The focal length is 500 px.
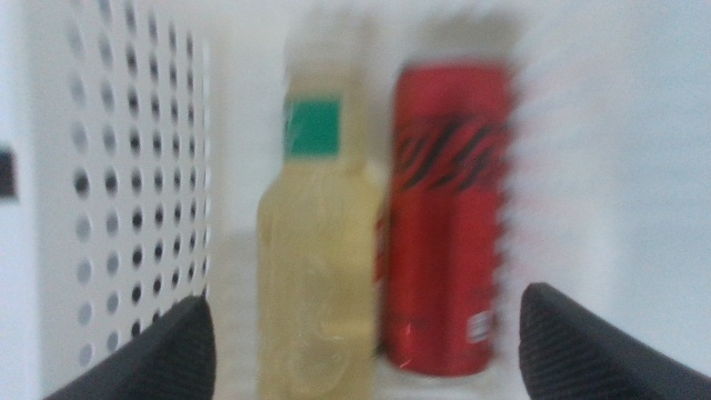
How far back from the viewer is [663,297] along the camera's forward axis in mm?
272

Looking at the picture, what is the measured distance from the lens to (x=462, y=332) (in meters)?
0.225

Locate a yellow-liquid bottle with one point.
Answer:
[317, 256]

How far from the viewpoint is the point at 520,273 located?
0.281 m

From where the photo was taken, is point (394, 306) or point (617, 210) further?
point (617, 210)

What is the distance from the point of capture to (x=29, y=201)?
0.142 meters

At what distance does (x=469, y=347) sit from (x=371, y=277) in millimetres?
55

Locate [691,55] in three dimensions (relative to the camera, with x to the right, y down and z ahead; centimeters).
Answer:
(17.7, -7.6, 26.5)

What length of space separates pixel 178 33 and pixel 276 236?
99 mm

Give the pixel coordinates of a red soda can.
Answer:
[444, 223]

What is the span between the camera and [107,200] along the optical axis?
0.177 m

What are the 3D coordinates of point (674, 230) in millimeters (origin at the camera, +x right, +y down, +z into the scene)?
(170, 16, 270)

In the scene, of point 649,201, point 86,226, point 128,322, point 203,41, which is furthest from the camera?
point 649,201

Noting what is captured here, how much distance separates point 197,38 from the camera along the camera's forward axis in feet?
0.802

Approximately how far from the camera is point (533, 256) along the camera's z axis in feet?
0.919

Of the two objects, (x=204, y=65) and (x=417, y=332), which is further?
(x=204, y=65)

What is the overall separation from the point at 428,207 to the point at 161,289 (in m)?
0.120

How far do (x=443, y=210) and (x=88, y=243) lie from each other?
139mm

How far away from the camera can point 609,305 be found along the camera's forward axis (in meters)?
0.276
